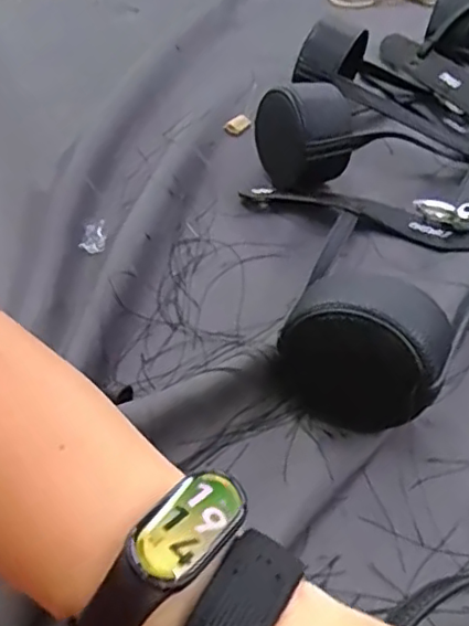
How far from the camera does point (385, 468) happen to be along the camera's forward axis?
1.053 ft

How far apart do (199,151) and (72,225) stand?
12.9 cm

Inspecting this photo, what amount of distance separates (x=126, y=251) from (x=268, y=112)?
5.98 inches

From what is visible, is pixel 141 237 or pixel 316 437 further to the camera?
pixel 141 237

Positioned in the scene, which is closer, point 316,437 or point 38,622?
point 38,622

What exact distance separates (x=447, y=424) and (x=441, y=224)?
0.16m

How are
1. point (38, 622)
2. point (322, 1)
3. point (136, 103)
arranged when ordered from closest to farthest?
point (38, 622), point (136, 103), point (322, 1)

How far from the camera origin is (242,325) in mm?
395

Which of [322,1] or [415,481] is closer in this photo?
[415,481]

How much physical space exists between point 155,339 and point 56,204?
0.14 m

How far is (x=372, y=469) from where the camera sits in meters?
0.32

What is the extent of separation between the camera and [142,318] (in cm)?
39.0

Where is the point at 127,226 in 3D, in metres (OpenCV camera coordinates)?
(-0.072, -0.058, 0.434)

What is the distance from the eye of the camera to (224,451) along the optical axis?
1.090ft

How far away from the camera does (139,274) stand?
0.41 m

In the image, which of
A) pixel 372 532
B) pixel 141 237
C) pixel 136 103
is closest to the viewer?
pixel 372 532

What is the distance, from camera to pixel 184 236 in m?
0.45

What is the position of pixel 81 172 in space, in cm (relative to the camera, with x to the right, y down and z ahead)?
(-11.4, -10.4, 48.0)

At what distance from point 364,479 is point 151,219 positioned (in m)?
0.22

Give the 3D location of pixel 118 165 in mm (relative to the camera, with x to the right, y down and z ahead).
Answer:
(-91, -115, 505)

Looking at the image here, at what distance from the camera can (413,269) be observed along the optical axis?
0.42 meters

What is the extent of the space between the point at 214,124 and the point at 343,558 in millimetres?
377

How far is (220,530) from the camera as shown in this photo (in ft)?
0.63
